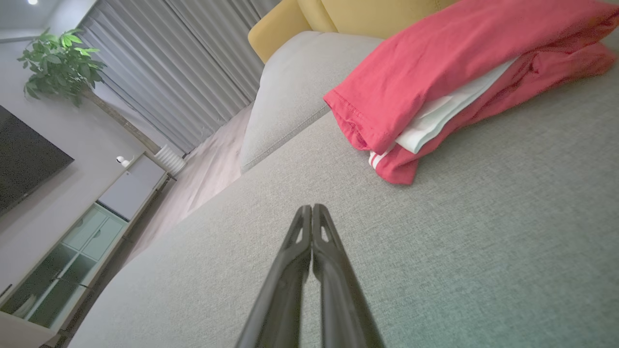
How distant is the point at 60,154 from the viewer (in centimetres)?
216.5

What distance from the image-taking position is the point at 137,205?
91.86 inches

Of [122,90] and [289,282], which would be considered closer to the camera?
[289,282]

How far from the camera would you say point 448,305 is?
5.25 inches

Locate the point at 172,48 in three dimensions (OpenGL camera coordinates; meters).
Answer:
(-1.841, 1.940, -3.111)

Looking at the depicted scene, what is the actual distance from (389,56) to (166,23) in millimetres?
3890

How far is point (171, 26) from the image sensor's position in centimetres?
297.3

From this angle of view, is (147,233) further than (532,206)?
Yes

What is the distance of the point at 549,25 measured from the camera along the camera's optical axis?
157mm

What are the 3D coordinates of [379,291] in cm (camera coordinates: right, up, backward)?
(4.6, -6.6, -15.8)

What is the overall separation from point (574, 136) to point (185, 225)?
52.8 cm

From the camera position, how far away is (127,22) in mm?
2887

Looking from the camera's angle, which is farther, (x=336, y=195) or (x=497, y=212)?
(x=336, y=195)

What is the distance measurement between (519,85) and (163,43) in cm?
405.6

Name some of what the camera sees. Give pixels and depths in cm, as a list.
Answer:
- red garment [434, 82]: 17.2 cm
- cabinet [73, 251]: 168.9 cm
- plant [60, 65]: 227.9 cm

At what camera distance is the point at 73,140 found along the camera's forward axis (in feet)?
7.949

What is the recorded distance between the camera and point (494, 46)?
16.7 cm

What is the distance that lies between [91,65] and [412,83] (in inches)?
142.00
